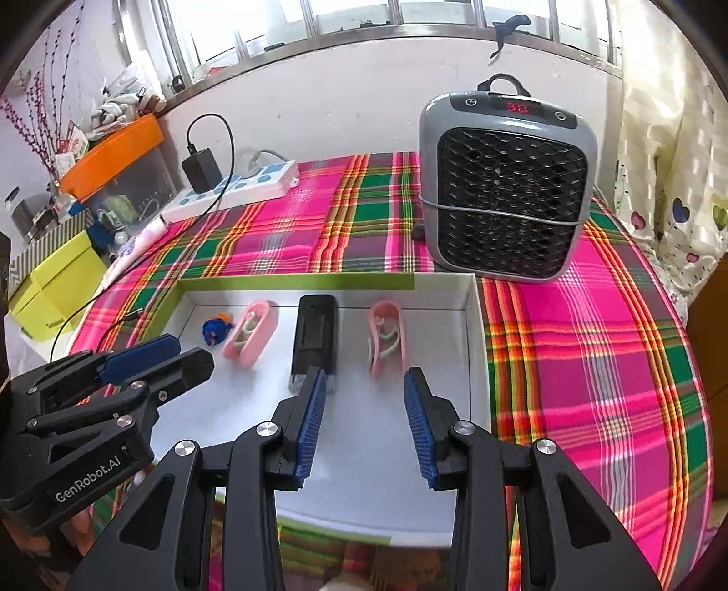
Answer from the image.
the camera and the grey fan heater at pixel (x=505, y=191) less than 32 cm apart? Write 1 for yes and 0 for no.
1
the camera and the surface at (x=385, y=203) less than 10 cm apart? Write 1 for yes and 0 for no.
0
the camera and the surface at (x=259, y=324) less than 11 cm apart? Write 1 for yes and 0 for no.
0
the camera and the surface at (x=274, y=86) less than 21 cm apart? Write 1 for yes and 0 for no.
0
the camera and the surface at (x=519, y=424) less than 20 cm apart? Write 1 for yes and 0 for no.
1
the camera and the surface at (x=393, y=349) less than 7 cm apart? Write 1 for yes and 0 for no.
0
